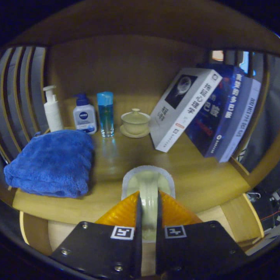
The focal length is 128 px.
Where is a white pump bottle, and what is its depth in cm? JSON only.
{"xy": [52, 110], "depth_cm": 25.1}
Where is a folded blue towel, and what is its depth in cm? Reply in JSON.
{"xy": [52, 162], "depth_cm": 16.6}
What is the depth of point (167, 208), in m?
0.100
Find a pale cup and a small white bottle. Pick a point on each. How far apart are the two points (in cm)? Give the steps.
Pale cup: at (135, 121), depth: about 31.3 cm
Small white bottle: at (84, 116), depth: about 30.6 cm
Gap in the image plane: about 14.4 cm
Depth gap = 31.3 - 30.6 = 0.7 cm
Straight-line distance = sqrt(gap in the image plane^2 + depth gap^2) = sqrt(14.4^2 + 0.7^2) = 14.4 cm
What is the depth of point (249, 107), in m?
0.200
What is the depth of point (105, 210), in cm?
17.2
